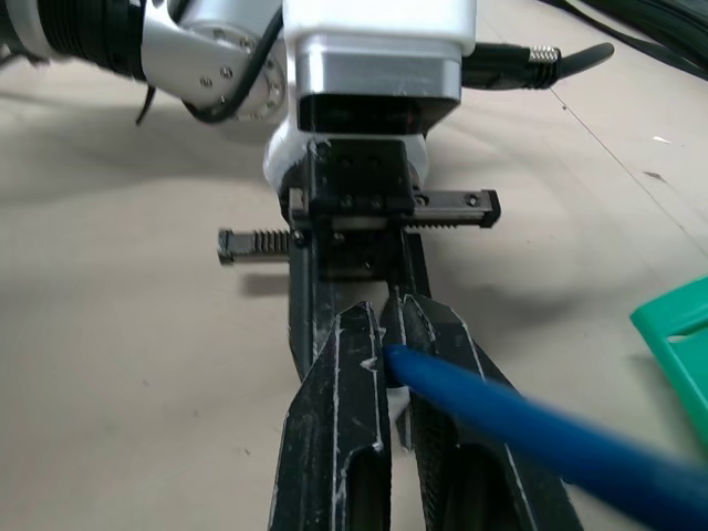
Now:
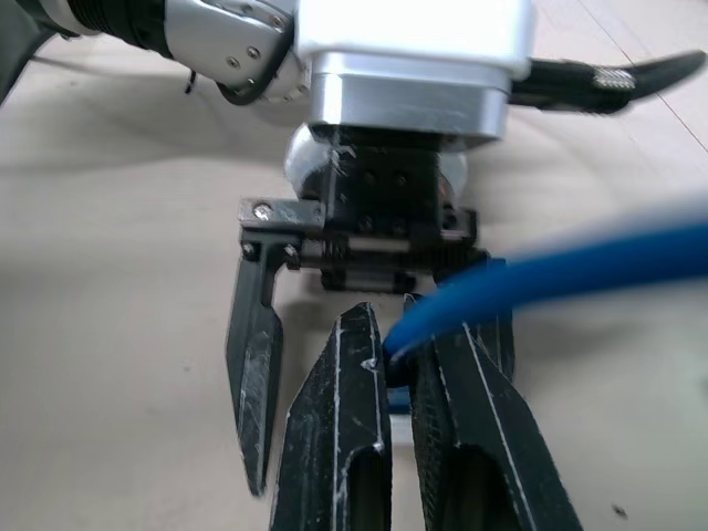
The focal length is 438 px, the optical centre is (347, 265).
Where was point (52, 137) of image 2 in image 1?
[10, 170]
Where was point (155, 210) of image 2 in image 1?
[124, 230]
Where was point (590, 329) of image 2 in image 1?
[542, 301]
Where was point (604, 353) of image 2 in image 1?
[557, 321]
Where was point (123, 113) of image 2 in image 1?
[82, 144]
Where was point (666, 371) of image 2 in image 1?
[611, 331]
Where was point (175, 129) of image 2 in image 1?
[137, 156]
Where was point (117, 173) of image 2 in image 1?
[82, 198]
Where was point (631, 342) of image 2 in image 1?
[579, 309]
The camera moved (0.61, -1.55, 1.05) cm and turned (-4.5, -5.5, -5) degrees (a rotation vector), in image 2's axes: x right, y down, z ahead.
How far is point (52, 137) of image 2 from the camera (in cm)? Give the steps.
In image 1: (10, 170)
Lens distortion: small
Corrected for the turn = (10, 170) rotated by (4.5, 5.5, 5) degrees = (76, 114)
Parallax in x = 76 - 52 = 24 px
Pixels from centre = 76 - 347 = -271 px
Depth = (focal length × move right - pixels from centre × move ahead) / parallax = (438 × 0.61 - (-271) × 1.05) / 24 = (267.18 - (-284.55)) / 24 = 551.73 / 24 = 23.0 cm
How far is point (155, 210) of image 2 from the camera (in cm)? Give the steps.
In image 1: (124, 230)
Lens distortion: small
Corrected for the turn = (124, 230) rotated by (4.5, 5.5, 5) degrees = (178, 180)
Parallax in y = 180 - 210 = -30 px
Pixels from centre = 180 - 265 = -85 px
Depth = (focal length × move down - pixels from centre × move ahead) / parallax = (438 × (-1.55) - (-85) × 1.05) / (-30) = (-678.9 - (-89.25)) / (-30) = -589.65 / (-30) = 19.7 cm
